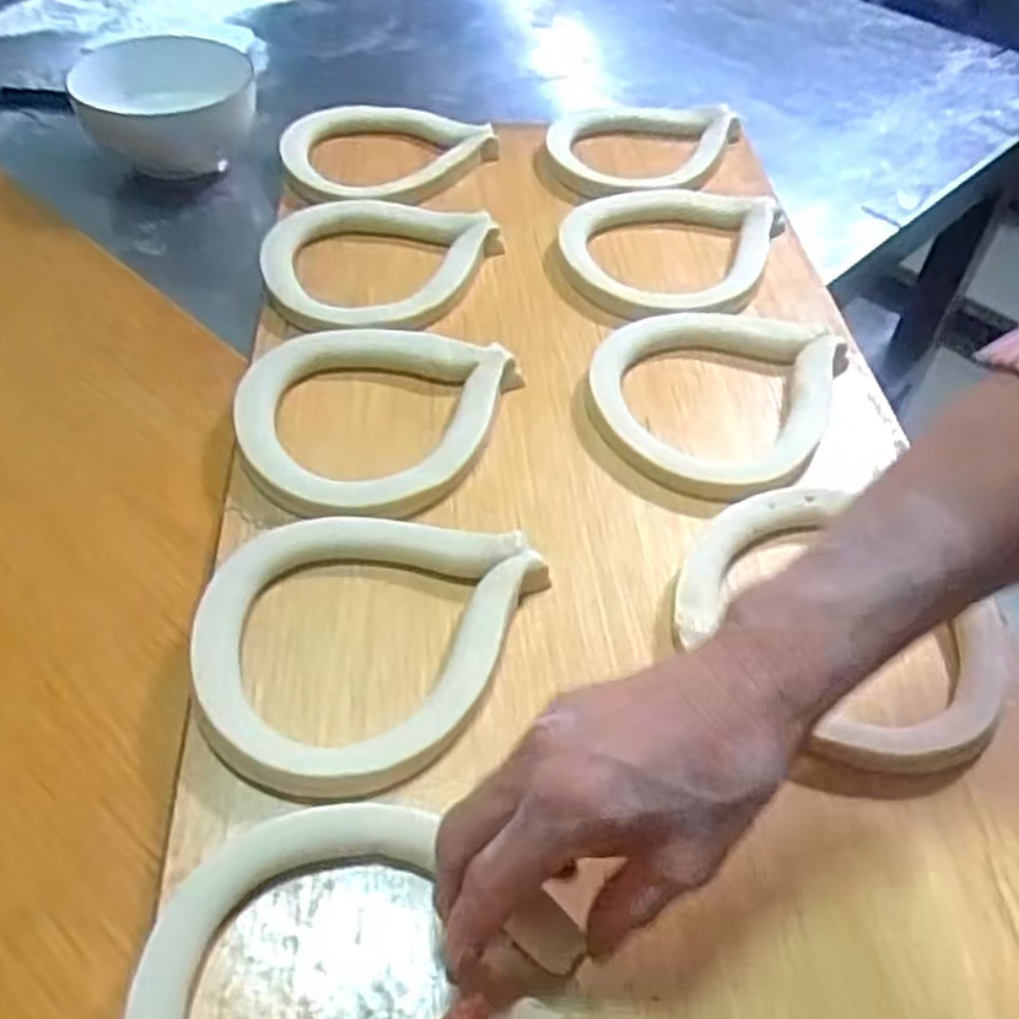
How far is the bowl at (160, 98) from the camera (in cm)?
73.7
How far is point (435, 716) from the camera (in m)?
0.410
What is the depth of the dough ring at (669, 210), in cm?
66.1
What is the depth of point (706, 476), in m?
0.549
